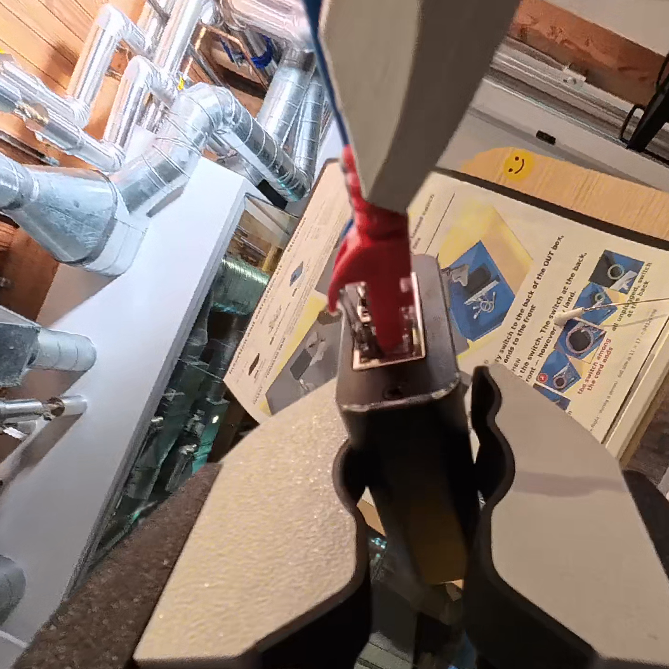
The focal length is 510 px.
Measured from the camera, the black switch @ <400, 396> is 0.086 metres away.
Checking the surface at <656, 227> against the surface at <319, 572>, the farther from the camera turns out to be the surface at <656, 227>.
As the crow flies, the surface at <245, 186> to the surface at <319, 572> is 3.092 metres.
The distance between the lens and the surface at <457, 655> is 3.319 metres.
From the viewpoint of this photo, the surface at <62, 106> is 2.703 metres away.
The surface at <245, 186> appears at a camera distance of 3.036 metres.
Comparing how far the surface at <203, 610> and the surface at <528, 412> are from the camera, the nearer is the surface at <203, 610>.
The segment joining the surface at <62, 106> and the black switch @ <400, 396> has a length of 3.008 metres.
